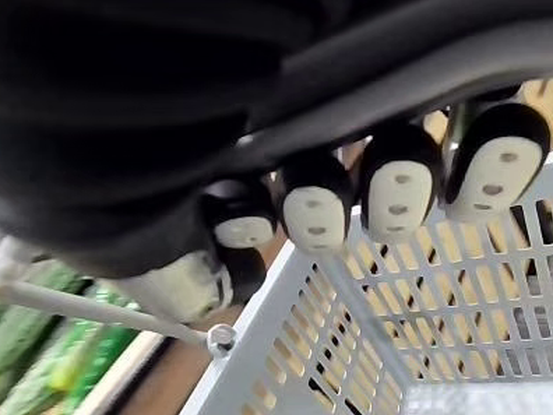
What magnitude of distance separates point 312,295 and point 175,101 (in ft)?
0.83

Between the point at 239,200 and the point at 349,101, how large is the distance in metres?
0.04

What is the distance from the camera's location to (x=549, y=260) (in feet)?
0.83

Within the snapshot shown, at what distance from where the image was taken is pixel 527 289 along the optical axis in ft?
0.89

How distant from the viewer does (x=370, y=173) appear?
8.5cm

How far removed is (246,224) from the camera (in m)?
0.10

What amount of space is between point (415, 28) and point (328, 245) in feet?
0.17

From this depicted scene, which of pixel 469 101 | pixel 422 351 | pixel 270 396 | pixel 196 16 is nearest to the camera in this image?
pixel 196 16

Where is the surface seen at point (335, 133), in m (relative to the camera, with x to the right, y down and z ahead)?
(0.011, -0.013, 0.078)

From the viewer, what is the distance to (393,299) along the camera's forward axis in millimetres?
344

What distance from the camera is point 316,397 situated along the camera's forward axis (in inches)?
10.53

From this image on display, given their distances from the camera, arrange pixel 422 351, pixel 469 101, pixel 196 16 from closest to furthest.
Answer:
pixel 196 16 < pixel 469 101 < pixel 422 351

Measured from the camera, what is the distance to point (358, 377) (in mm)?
320

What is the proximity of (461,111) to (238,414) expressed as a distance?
0.20 metres

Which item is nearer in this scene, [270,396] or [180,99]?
[180,99]

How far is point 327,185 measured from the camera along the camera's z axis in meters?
0.09

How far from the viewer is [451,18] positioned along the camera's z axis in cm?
6.1

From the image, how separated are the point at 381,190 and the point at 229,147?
0.112ft

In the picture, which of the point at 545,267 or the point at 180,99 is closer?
the point at 180,99

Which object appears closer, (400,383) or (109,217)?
(109,217)

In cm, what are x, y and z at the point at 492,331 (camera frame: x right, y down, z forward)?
(15.4, 8.8, 28.1)

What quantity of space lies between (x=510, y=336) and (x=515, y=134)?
0.28m

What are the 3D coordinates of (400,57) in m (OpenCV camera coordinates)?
(0.019, -0.023, 0.066)
